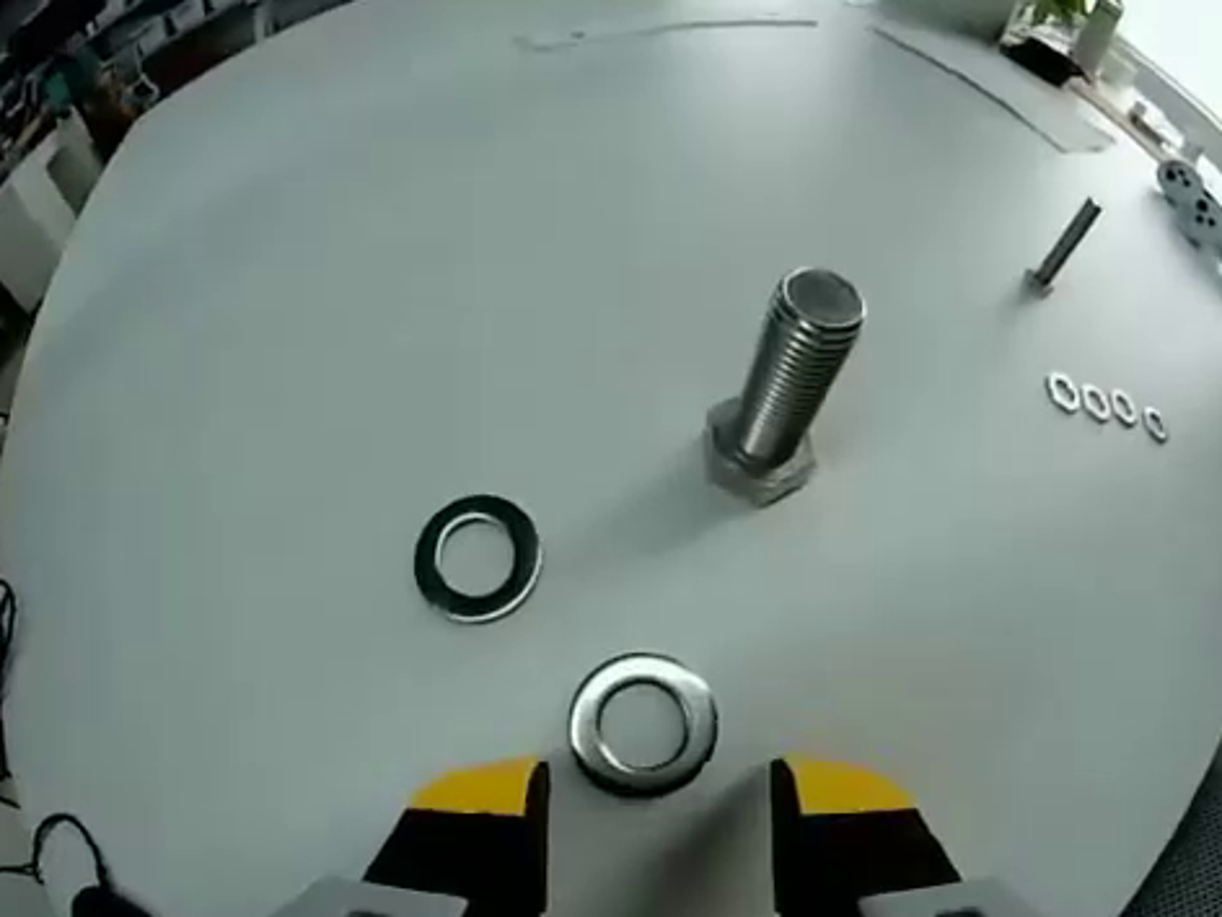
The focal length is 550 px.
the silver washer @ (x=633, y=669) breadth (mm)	37
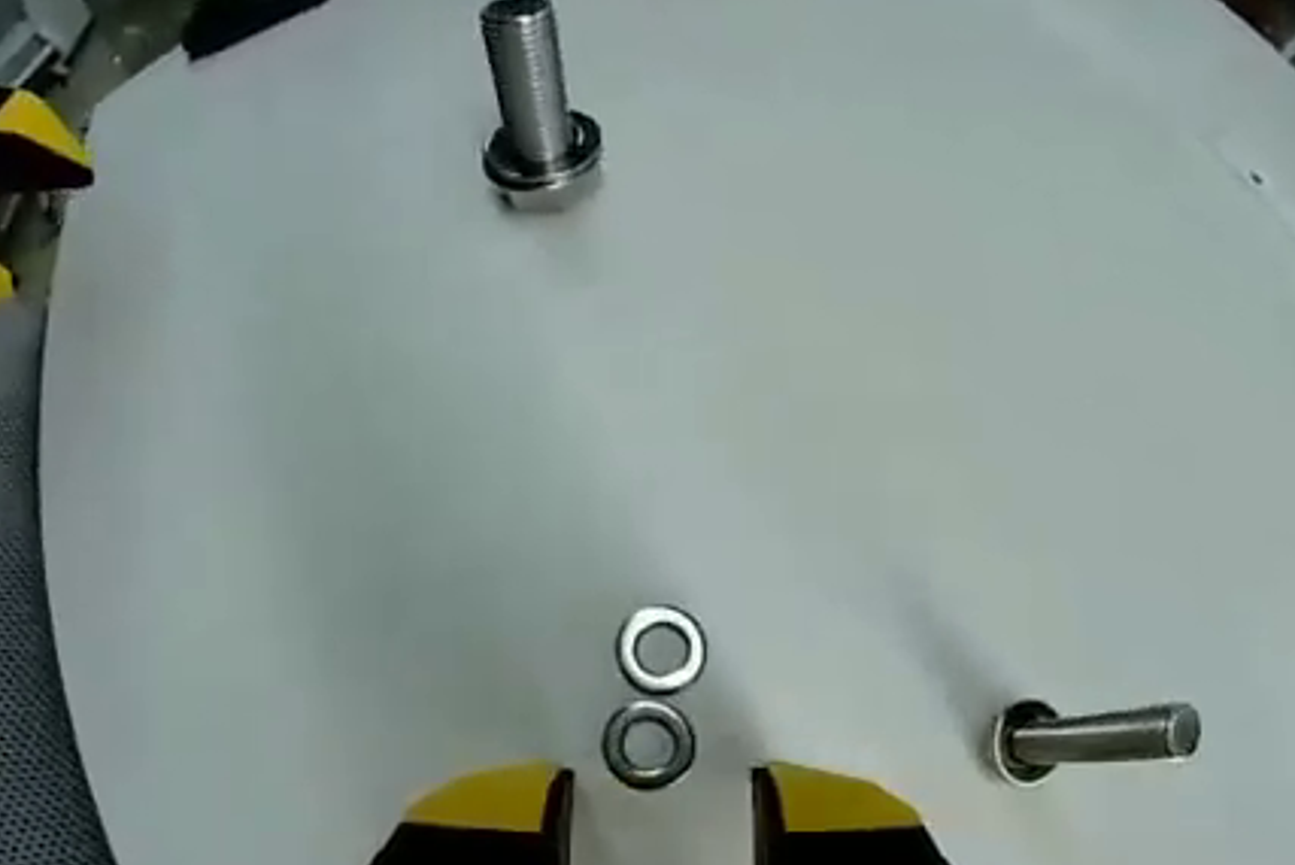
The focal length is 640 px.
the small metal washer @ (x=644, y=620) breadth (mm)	19
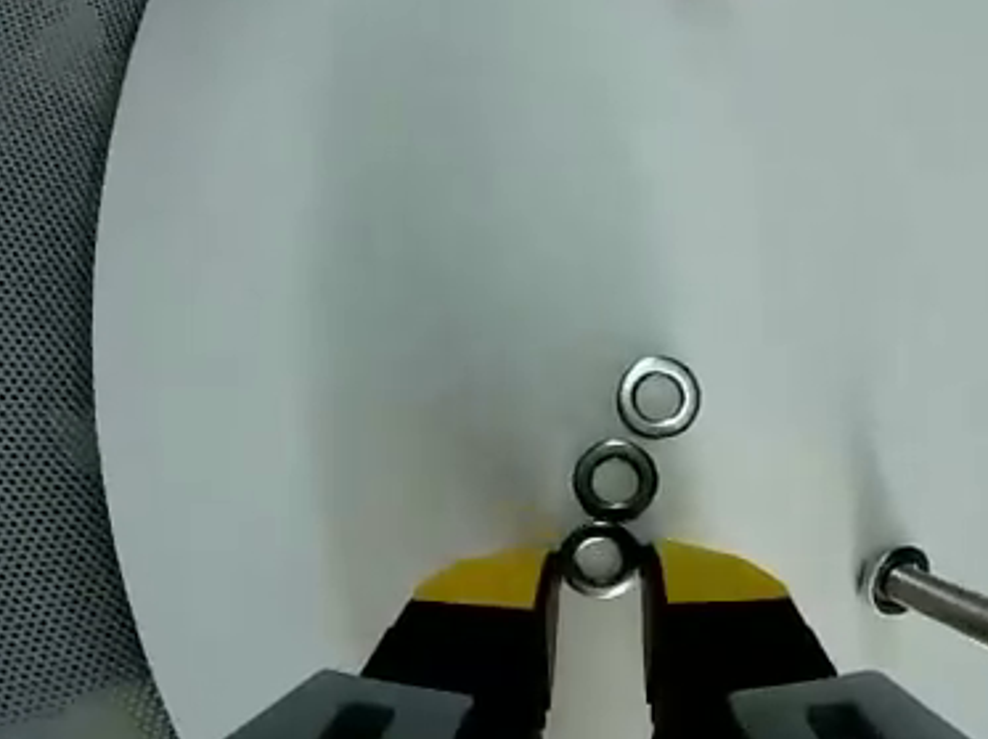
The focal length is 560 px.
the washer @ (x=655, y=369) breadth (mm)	19
